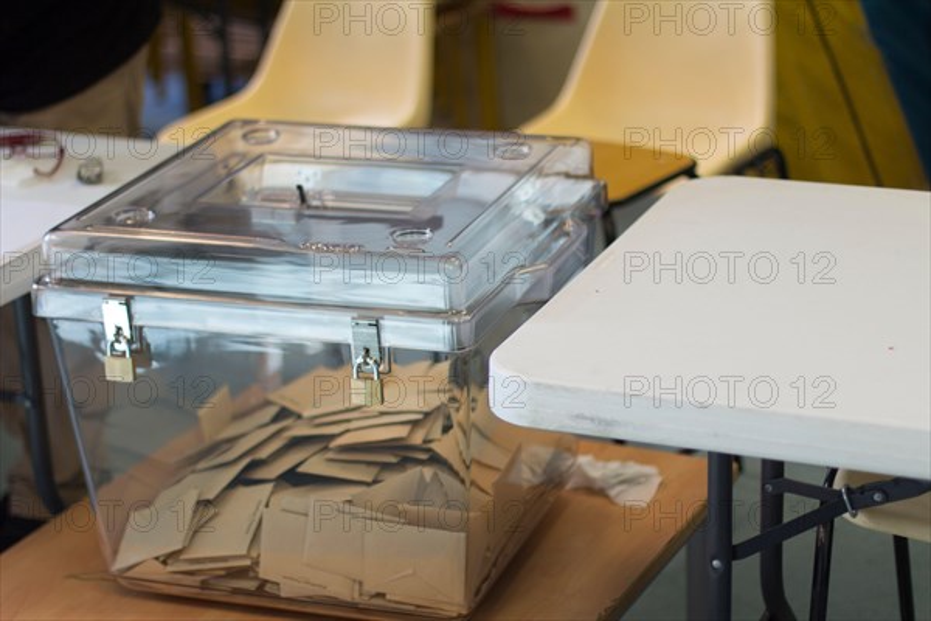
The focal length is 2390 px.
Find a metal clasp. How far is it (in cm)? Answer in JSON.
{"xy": [120, 342], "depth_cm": 213.1}
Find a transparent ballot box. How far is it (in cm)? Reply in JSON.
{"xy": [318, 364], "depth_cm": 210.0}
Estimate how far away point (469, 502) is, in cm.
210.5
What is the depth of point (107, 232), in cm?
215.6
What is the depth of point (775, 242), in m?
2.06
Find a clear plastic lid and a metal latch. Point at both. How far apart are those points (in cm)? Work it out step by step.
Clear plastic lid: at (332, 219), depth ≈ 221.8 cm
Metal latch: at (368, 364), depth ≈ 203.8 cm
Offset in the image plane ≈ 13.6 cm
Depth offset = 221.8 - 203.8 = 18.0 cm
Total distance = √(offset in the image plane² + depth offset²) = √(13.6² + 18.0²) = 22.6 cm
